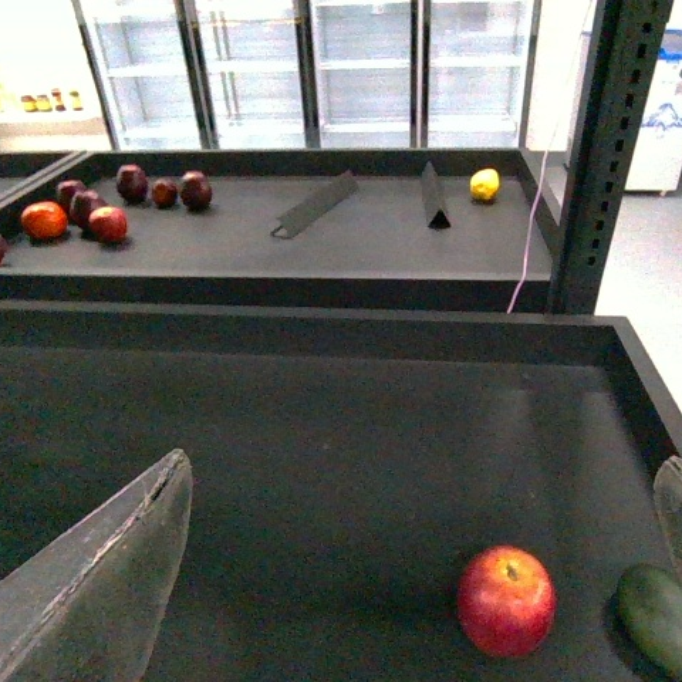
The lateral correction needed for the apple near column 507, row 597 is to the right.
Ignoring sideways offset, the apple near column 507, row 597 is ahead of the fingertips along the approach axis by 21.2 centimeters.
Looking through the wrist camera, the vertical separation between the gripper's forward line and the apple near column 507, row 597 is 32.6 centimeters down.
